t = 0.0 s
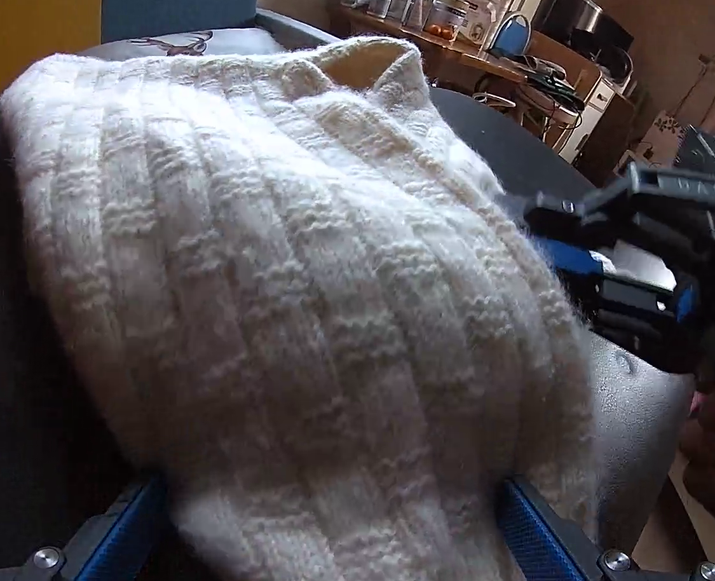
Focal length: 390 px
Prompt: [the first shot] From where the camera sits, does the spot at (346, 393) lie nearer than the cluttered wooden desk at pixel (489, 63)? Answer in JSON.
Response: {"answer": true}

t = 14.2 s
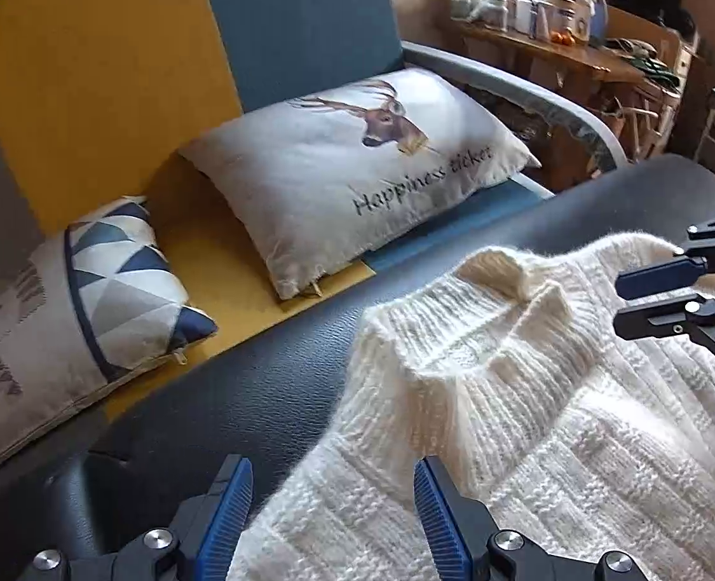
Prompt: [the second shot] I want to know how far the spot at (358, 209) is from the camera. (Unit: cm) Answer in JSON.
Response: {"answer_cm": 51}

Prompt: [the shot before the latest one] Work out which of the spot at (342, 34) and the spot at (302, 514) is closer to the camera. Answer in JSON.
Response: {"answer": "spot at (302, 514)"}

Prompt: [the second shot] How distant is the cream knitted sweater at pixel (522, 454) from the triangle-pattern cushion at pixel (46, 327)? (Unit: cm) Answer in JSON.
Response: {"answer_cm": 46}

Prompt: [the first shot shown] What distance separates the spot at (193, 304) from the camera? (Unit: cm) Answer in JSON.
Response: {"answer_cm": 10}

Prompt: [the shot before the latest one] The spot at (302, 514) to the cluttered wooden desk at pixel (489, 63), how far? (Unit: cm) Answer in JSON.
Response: {"answer_cm": 131}

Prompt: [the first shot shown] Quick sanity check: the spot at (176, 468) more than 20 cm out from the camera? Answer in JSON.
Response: {"answer": false}

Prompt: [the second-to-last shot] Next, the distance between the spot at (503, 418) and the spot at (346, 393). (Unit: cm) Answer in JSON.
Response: {"answer_cm": 5}

